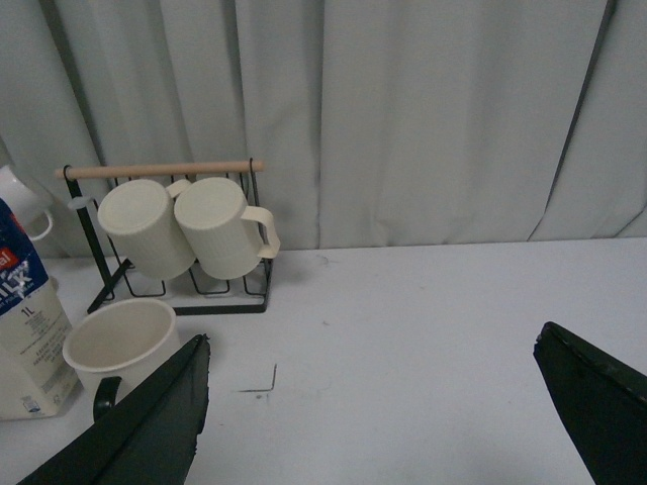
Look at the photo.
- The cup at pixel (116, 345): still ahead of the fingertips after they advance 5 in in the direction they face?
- Yes
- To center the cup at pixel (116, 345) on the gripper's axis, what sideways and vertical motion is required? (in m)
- 0.219 m to the left; 0.219 m down
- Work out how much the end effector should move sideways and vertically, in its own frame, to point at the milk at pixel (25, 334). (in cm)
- 25.7 cm to the left; 16.0 cm down
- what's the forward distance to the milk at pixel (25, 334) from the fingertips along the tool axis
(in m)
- Roughly 0.174 m
